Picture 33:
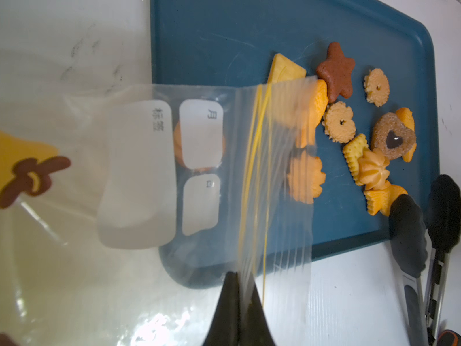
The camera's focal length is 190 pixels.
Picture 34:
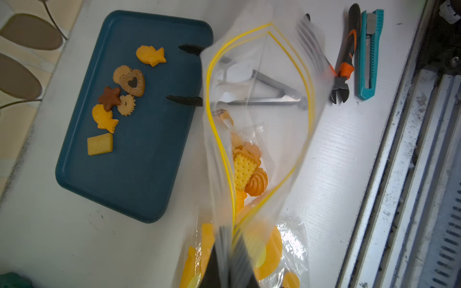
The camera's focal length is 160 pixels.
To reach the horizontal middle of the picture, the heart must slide right.
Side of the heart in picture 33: right.
